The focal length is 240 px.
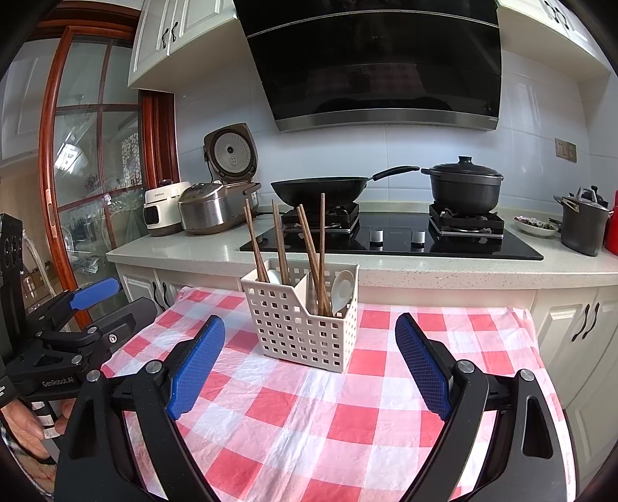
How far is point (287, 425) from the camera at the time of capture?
24.6 cm

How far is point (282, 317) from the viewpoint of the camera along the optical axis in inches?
12.67

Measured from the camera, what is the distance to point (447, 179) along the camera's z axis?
54.8 centimetres

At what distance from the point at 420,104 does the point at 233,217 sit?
830 mm

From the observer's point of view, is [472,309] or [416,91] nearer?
[472,309]

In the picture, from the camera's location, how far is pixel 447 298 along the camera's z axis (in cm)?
43.0

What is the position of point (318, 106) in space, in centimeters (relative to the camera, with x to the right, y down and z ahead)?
(2.9, -56.8, 78.6)

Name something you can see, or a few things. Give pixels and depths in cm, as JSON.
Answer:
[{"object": "white perforated utensil basket", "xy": [301, 324], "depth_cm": 31.3}, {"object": "red-and-white checked tablecloth", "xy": [309, 417], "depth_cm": 25.7}]

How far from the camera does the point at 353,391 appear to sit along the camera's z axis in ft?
0.957

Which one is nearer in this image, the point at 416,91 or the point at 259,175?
the point at 416,91

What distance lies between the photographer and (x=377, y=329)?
1.367 ft

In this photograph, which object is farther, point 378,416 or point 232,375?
point 232,375

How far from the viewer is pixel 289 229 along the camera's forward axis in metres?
0.722

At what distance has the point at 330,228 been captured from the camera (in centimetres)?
69.0

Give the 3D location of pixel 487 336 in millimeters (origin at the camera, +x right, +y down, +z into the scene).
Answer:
(327, 150, 333)

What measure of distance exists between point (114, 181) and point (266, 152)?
923 millimetres

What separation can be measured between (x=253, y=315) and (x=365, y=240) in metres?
0.369

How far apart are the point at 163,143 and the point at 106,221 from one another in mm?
576
